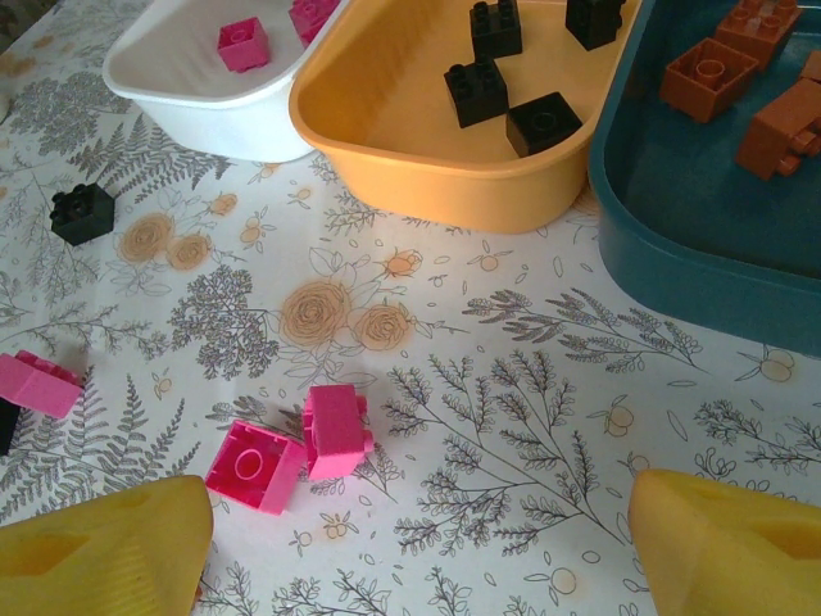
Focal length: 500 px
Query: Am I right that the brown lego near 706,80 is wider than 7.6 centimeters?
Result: No
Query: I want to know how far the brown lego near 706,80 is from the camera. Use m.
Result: 0.255
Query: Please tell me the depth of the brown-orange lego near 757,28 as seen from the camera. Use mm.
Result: 267
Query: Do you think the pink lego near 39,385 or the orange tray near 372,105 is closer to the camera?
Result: pink lego
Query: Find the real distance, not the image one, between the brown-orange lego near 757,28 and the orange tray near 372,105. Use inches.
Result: 8.7
